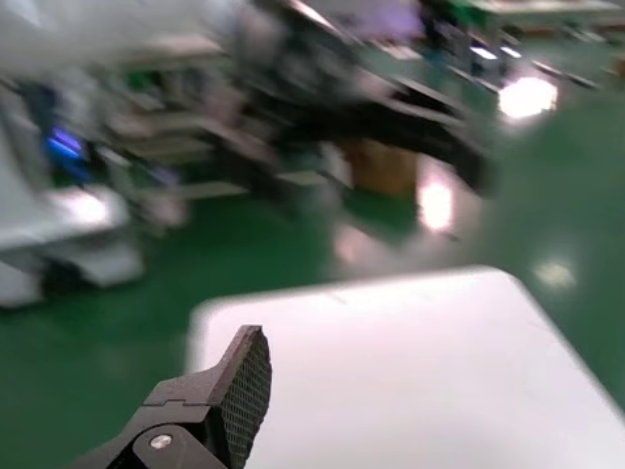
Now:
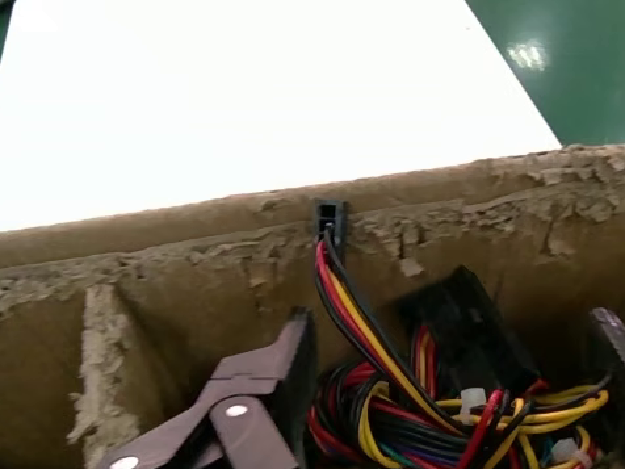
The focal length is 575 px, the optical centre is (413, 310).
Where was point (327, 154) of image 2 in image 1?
[454, 443]
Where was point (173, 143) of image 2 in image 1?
[336, 436]
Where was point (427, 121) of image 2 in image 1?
[527, 411]
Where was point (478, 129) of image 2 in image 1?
[568, 417]
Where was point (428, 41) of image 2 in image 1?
[516, 341]
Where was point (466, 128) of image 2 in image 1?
[559, 416]
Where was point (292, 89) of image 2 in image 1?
[419, 387]
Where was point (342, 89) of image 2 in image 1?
[457, 386]
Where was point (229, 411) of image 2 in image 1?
on the gripper
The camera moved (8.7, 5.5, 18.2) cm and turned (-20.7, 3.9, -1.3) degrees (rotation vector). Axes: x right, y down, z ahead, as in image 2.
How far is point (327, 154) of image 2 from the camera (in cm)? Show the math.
Same point in image 1: (454, 443)
Lens distortion: small
Corrected for the turn = (454, 443) rotated by (20.7, -3.9, 1.3) degrees = (413, 233)
Shift in x = 413 - 327 = 86 px
Pixels from centre = 413 - 413 = 0 px
Depth = (focal length * move right - pixels from centre * move ahead) / shift = (575 * 8.7 - 0 * 18.2) / 86 = (5002.5 - 0) / 86 = 5002.5 / 86 = 58.2 cm
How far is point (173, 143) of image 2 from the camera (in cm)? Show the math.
Same point in image 1: (336, 436)
Lens distortion: small
Corrected for the turn = (336, 436) rotated by (20.7, -3.9, 1.3) degrees = (296, 224)
Shift in x = 296 - 173 = 123 px
Pixels from centre = 296 - 413 = -117 px
Depth = (focal length * move right - pixels from centre * move ahead) / shift = (575 * 8.7 - (-117) * 18.2) / 123 = (5002.5 - (-2129.4)) / 123 = 7131.9 / 123 = 58.0 cm
